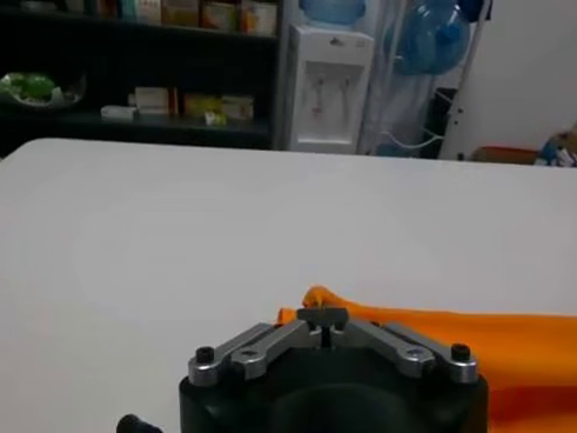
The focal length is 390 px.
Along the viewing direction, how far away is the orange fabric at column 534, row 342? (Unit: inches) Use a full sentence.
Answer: From where the picture was taken, the orange fabric at column 534, row 342 is about 10.2 inches away.
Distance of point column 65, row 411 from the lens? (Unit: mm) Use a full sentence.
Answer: From the lens, point column 65, row 411 is about 238 millimetres away.
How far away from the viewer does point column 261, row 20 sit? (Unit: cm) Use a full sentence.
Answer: Point column 261, row 20 has a depth from the camera of 148.9 centimetres.
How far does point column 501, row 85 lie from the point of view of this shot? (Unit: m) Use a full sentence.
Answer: From where the picture was taken, point column 501, row 85 is about 1.985 metres away.
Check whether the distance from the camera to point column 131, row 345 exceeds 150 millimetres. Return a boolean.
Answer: True
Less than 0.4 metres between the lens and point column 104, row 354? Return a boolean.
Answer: True
